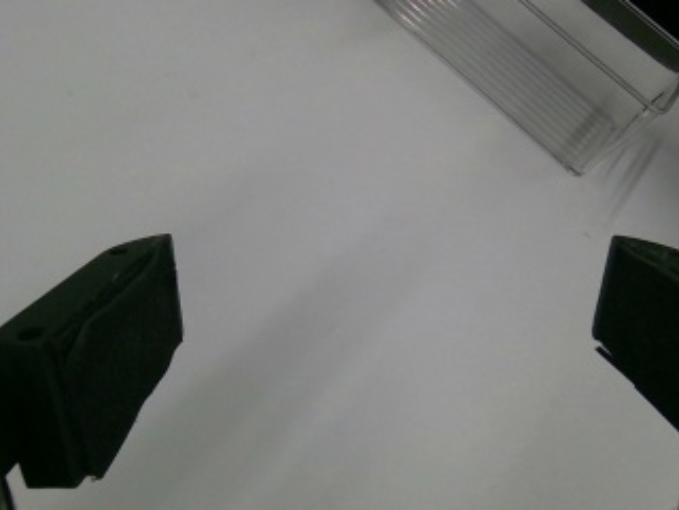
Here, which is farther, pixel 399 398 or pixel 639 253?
pixel 399 398

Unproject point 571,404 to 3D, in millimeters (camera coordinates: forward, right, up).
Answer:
(251, 130, -84)

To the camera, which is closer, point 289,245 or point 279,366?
point 279,366

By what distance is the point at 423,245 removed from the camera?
273mm

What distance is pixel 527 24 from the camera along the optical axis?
0.418m

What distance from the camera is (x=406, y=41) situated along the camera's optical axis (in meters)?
0.358

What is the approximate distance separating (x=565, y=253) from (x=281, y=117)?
0.206m

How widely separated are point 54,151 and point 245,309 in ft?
0.413

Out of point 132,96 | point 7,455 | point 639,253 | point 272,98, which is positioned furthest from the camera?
point 272,98

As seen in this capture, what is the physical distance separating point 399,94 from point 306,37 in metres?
0.078

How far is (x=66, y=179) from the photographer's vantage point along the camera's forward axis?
232 millimetres

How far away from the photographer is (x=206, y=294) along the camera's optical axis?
0.224m

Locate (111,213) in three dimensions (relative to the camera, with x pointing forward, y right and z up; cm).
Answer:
(23.0, -11.2, 2.0)

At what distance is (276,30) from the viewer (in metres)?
0.323

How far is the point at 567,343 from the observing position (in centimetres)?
26.9

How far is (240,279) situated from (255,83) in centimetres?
13.6

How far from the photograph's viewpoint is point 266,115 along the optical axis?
286mm
